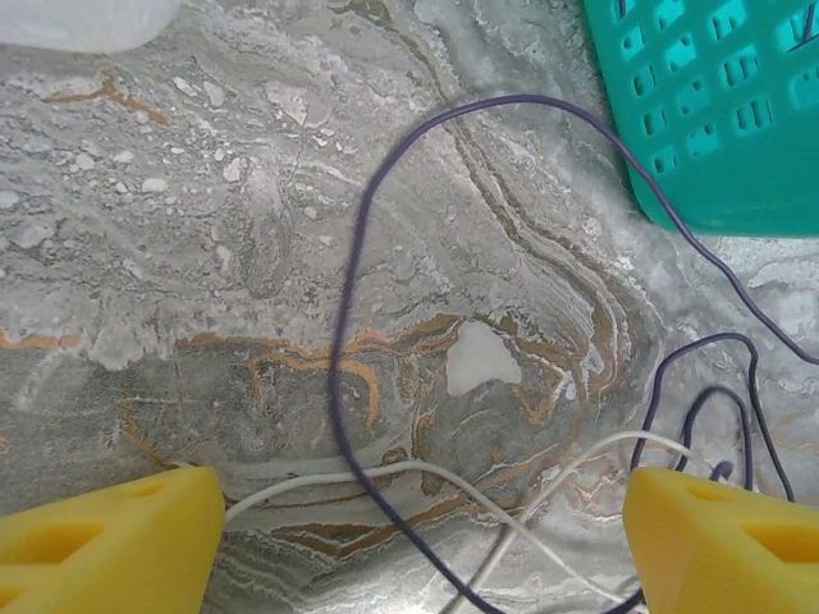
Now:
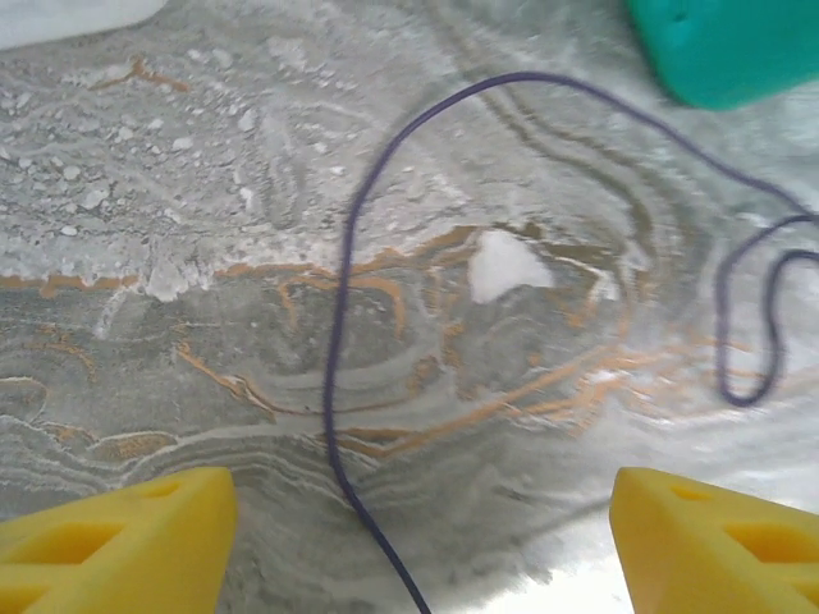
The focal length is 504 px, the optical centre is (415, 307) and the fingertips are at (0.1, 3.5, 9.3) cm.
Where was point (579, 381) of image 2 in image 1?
[534, 479]
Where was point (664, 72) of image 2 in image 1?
[635, 186]
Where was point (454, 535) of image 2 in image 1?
out of view
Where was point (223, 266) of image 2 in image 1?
[187, 334]
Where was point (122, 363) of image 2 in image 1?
[47, 442]
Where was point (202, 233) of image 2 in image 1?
[167, 293]
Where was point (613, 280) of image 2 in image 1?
[573, 381]
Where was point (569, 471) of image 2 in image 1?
[517, 568]
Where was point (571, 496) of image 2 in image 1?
[517, 594]
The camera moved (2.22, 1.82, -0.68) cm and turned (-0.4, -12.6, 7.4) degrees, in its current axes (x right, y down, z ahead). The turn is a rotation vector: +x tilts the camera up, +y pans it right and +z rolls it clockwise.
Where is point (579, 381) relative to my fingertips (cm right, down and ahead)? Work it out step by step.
Same point in image 1: (534, 479)
Lens distortion: small
Without the rotation = (534, 479) rotated by (0.4, 12.6, -7.4) degrees = (683, 464)
Parallax in x = 683 - 579 = 104 px
Pixels from centre = 683 - 415 = 268 px
Depth = (focal length × move right - pixels from centre × move ahead) / parallax = (504 × 2.22 - 268 × (-0.68)) / 104 = (1118.88 - (-182.24)) / 104 = 1301.12 / 104 = 12.5 cm
Right of the camera = (x - centre x) × depth / focal length = (579 - 415) × 12.5 / 504 = 4.1 cm
Down from the camera = (y - centre y) × depth / focal length = (381 - 307) × 12.5 / 504 = 1.8 cm
Offset = (right, down, depth) - fingertips = (4.1, 1.8, 12.5) - (0.1, 3.5, 9.3) = (4.0, -1.7, 3.2) cm
If I closed now, would that point be between the fingertips? no
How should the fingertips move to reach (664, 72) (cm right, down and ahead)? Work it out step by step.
Same point in image 1: (635, 186)
Lens distortion: small
Without the rotation = (635, 186) rotated by (0.4, 12.6, -7.4) degrees = (763, 127)
Parallax in x = 763 - 664 = 99 px
Pixels from centre = 763 - 415 = 348 px
Depth = (focal length × move right - pixels from centre × move ahead) / parallax = (504 × 2.22 - 348 × (-0.68)) / 99 = (1118.88 - (-236.64)) / 99 = 1355.52 / 99 = 13.7 cm
Right of the camera ≈ 6.9 cm
Down from the camera ≈ -6.5 cm
Offset = (right, down, depth) - fingertips = (6.9, -6.5, 13.7) - (0.1, 3.5, 9.3) = (6.8, -10.0, 4.4) cm
If I closed now, would that point be between the fingertips? no
